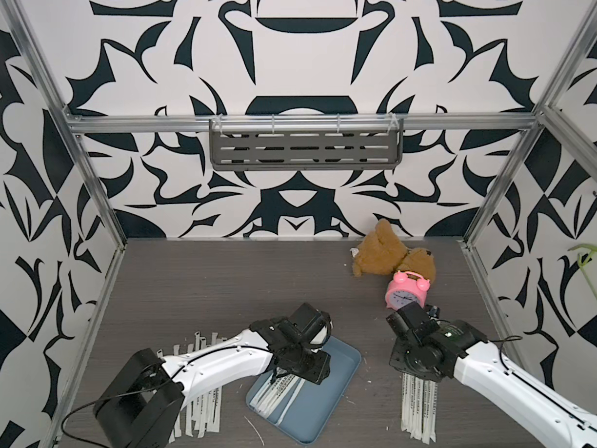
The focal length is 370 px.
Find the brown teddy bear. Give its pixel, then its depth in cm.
(382, 252), 107.6 cm
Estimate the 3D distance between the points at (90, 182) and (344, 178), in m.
0.740
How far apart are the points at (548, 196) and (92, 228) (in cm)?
125.3
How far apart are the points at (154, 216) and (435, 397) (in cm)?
97.1
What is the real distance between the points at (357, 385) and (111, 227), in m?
0.892
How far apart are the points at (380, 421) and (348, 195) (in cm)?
65.6
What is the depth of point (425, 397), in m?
0.895
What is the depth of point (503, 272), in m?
1.135
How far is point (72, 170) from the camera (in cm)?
100.8
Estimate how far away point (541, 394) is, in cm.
47.6
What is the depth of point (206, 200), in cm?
116.0
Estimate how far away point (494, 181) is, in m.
1.109
